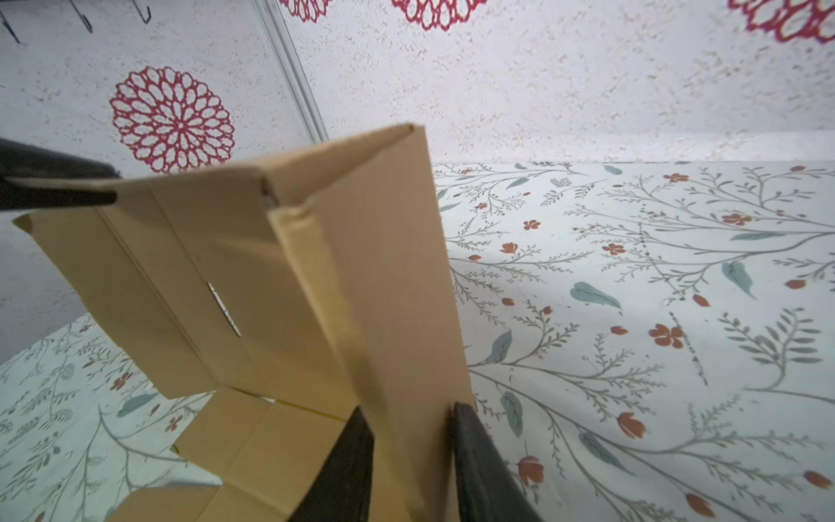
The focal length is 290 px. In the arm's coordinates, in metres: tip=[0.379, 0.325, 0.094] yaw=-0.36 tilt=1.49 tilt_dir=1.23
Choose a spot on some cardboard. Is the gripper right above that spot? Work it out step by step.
Cardboard: pixel (155, 256)
Spot straight below the gripper: (462, 520)
Error right in the picture ≈ -0.132 m
Error up in the picture ≈ 0.078 m
Picture right, in the arm's axes = (cos(yaw), sin(yaw)) = (cos(-0.36), sin(-0.36)) = (0.936, -0.352)
Picture up, in the arm's axes = (-sin(yaw), cos(yaw)) = (0.352, 0.936)
Move = error right · picture right + error up · picture up = -0.132 · (0.936, -0.352) + 0.078 · (0.352, 0.936) = (-0.096, 0.119) m
Goal = tip + move = (0.379, 0.325) + (-0.096, 0.119) = (0.283, 0.444) m
Length of the move = √((-0.096)² + 0.119²) = 0.153 m
Lined up (within 0.02 m)? 0.153 ≥ 0.02, so no
